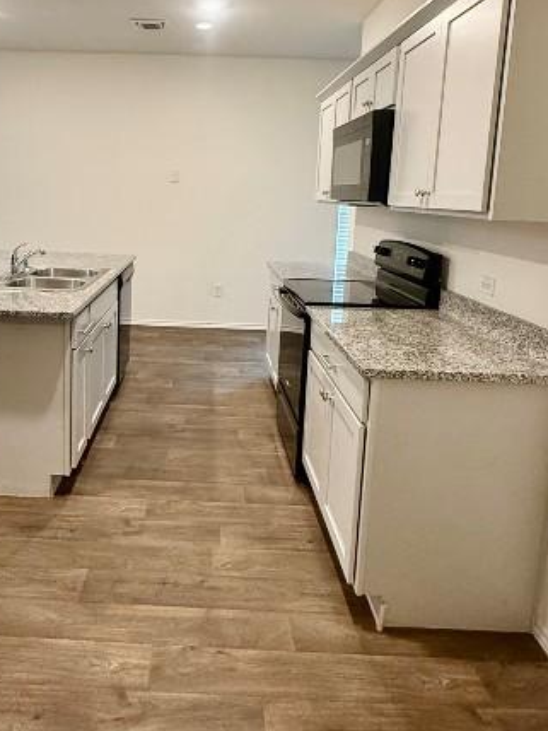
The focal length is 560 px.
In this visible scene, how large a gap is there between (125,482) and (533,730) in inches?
71.6

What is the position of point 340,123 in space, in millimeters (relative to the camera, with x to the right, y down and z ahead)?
(468, -1734, 3834)

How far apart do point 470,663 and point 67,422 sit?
71.0 inches

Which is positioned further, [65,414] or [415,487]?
[65,414]

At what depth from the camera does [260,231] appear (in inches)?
224

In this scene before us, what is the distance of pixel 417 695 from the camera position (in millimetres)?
1957

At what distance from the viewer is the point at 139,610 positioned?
210cm

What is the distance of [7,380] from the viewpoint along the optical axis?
2.51 metres

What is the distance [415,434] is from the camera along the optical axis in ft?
6.53

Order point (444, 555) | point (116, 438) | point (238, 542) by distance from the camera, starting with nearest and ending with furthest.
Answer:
point (444, 555)
point (238, 542)
point (116, 438)

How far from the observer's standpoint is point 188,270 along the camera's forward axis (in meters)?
5.70

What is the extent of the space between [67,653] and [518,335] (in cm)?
188

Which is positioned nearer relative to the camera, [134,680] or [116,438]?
[134,680]

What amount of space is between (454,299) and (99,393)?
6.58 feet

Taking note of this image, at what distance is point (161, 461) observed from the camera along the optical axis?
10.2 ft

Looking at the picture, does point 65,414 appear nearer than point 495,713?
No

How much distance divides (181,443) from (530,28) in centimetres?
260

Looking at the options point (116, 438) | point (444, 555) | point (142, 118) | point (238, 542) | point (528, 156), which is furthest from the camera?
point (142, 118)

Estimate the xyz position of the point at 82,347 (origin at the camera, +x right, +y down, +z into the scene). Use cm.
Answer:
(-97, -10, 272)

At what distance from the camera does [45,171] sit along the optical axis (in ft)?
17.1

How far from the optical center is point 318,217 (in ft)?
18.8

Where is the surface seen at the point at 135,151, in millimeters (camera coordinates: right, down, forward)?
(-1413, -2195, 5266)

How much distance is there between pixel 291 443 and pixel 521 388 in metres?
1.49
